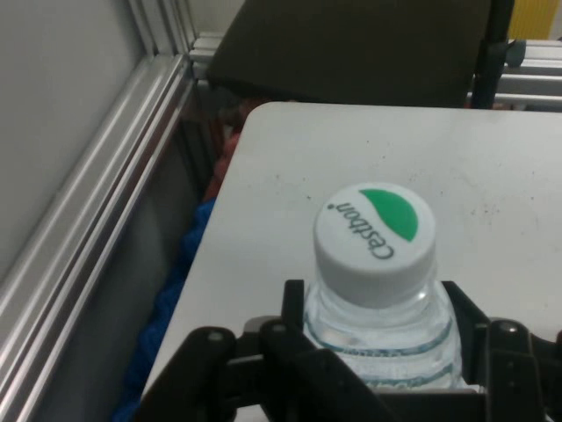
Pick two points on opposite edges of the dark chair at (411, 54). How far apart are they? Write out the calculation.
Real span ≈ 36.6 cm
Endpoints: (214, 54), (523, 54)
Span in pixels = 523 - 214 = 309 px
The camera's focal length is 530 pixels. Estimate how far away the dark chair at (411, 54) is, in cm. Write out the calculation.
Distance = focal length · real span / span in pixels = 530 · 36.6 / 309 = 62.8 cm
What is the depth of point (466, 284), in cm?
42.1
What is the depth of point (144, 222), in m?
0.81
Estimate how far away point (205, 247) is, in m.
0.48
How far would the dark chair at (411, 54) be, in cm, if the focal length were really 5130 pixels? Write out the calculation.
Distance = focal length · real span / span in pixels = 5130 · 36.6 / 309 = 607.6 cm
